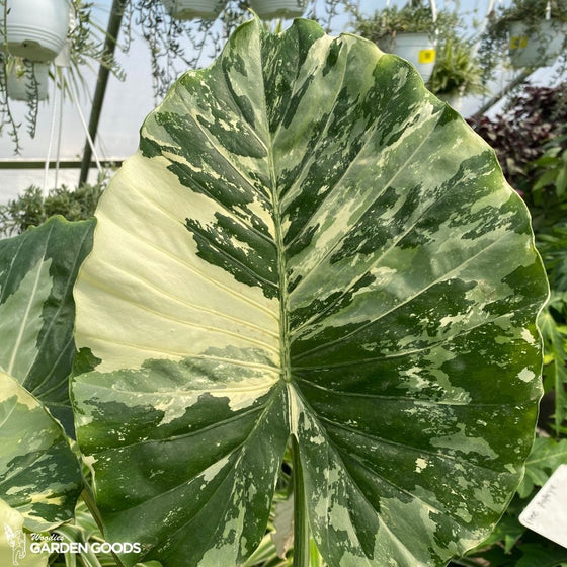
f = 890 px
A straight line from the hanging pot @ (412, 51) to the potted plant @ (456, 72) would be three feet long.
